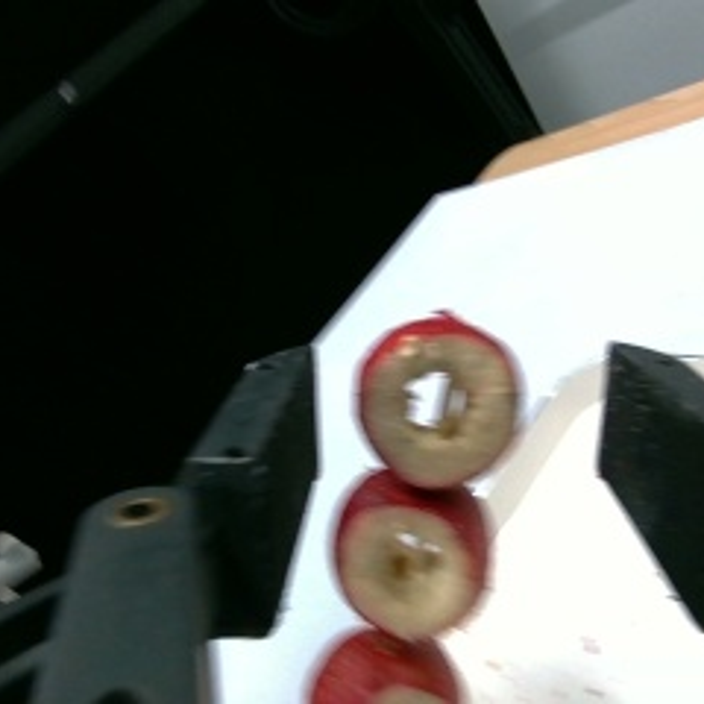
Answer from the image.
Q1. Do you know how wide the fruit slice seen at [409, 535] is?
A1. 0.03 m.

Q2. In the actual world, the fruit slice seen at [409, 535] is how far from the white tray seen at [579, 635]?
A2. 0.12 m.

Q3. Hey, which is nearer the camera, the fruit slice seen at [409, 535] or the white tray?
A3. The fruit slice.

